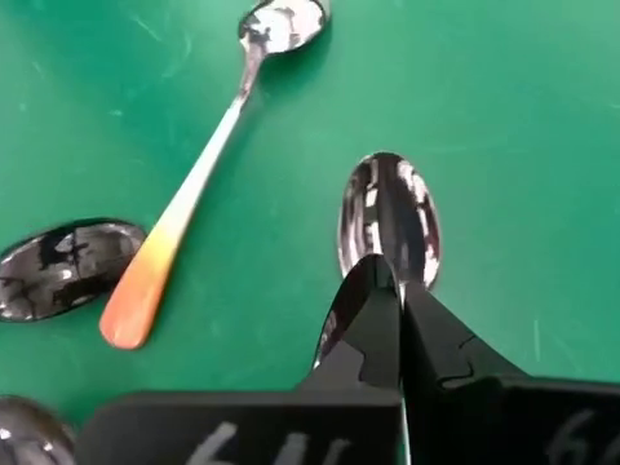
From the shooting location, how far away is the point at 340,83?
0.178 m

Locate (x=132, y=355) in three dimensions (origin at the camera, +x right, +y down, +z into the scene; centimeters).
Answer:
(-6.1, 4.2, 14.9)

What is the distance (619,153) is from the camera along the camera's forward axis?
0.153m

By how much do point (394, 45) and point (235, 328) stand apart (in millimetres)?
136

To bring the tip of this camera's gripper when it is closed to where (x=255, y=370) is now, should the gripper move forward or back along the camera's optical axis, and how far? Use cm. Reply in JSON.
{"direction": "forward", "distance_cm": 3.5}

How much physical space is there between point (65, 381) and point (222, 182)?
8.8cm

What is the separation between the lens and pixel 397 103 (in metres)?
0.172

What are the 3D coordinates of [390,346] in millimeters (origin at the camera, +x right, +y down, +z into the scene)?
(14, 20, 71)

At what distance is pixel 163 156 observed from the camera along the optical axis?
0.571 ft

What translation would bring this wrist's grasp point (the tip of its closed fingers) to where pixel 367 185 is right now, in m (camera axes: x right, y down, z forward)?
(-0.002, -0.034, 0.026)

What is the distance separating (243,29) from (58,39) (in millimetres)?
89

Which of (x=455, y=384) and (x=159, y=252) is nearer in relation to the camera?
(x=455, y=384)

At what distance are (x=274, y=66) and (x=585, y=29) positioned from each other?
139 millimetres

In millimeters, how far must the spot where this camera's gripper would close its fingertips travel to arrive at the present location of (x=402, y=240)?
26

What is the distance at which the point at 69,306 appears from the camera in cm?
15.1

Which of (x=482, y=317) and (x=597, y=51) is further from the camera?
(x=597, y=51)

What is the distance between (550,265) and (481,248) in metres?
0.025

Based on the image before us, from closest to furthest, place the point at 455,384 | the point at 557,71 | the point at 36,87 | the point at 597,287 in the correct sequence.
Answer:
the point at 455,384, the point at 597,287, the point at 557,71, the point at 36,87

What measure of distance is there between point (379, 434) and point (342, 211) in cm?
10.8

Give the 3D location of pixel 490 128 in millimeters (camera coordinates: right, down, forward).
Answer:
(73, -42, 163)

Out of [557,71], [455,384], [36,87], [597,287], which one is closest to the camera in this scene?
[455,384]

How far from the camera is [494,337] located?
13.7 centimetres

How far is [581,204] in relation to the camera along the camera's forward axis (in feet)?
0.487

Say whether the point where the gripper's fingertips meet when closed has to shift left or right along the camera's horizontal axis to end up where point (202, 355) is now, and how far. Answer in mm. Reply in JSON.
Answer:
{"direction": "left", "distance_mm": 57}

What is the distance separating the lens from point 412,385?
8.1 centimetres

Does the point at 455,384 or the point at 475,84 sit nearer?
the point at 455,384

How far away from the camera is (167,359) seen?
147mm
